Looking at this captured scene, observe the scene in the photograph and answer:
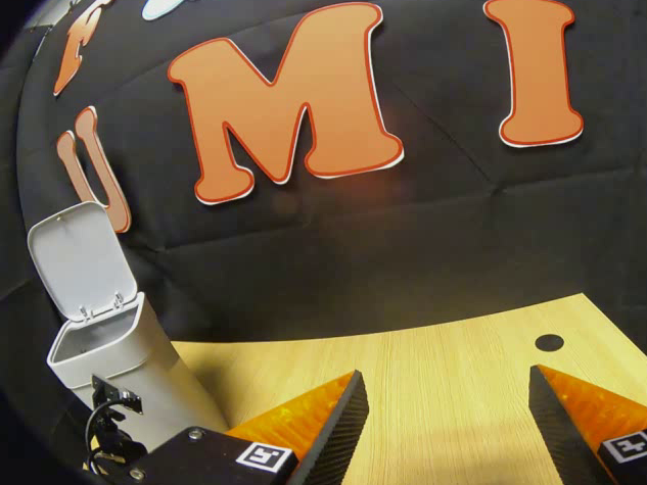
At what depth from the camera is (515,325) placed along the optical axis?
58.3cm

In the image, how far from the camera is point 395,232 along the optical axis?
58.4 cm

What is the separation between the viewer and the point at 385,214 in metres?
0.572

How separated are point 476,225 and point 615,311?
1.689 feet

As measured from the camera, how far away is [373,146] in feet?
1.703

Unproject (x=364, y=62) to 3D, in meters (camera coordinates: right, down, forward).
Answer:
(0.043, -0.320, 0.458)

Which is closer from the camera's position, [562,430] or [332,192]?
[562,430]

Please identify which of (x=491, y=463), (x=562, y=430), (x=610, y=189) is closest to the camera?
(x=562, y=430)

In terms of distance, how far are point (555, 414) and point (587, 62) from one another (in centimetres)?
64.0

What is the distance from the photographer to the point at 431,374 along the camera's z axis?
540mm

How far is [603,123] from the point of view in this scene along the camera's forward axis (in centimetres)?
41.3

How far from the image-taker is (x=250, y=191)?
23.03 inches

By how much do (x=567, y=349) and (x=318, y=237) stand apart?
1.710ft

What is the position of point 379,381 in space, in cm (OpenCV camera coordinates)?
(8.6, 29.1, 56.4)

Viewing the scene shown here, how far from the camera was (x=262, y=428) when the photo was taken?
0.105 m

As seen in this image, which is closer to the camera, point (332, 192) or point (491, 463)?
point (491, 463)

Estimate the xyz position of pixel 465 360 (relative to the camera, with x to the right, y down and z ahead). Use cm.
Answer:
(24.7, 25.5, 54.2)

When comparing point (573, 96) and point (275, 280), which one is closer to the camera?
point (573, 96)

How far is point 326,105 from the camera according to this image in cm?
49.9

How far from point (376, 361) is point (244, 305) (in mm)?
312

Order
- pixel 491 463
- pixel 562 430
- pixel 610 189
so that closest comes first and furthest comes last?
pixel 562 430 < pixel 491 463 < pixel 610 189

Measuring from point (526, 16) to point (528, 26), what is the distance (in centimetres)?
2.1

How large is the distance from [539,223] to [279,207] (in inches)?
19.17
